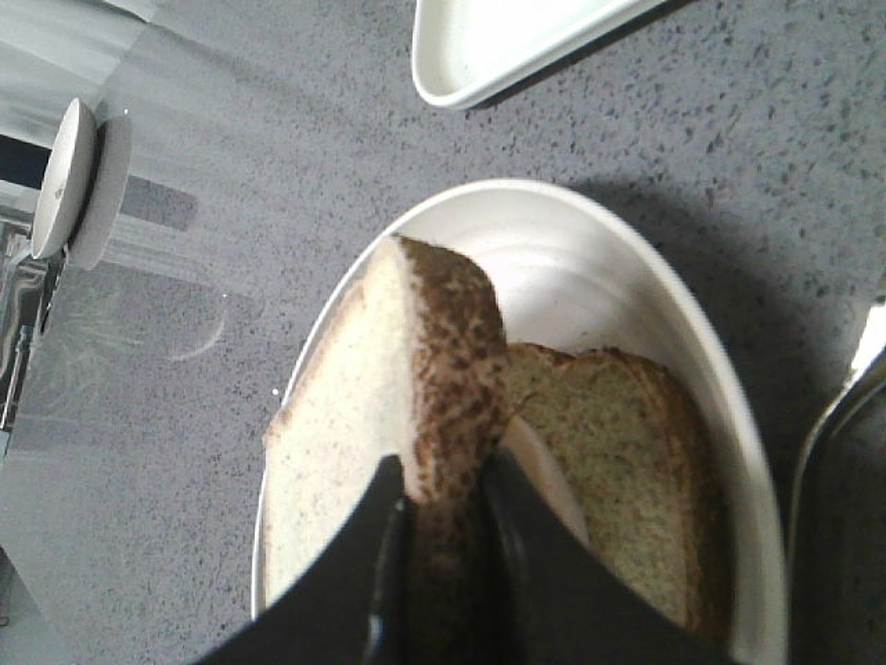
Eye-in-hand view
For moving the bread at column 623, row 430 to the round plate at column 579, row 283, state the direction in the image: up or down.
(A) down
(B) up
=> B
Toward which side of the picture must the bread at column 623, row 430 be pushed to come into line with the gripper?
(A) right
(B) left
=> B
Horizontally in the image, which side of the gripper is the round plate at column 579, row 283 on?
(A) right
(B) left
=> A
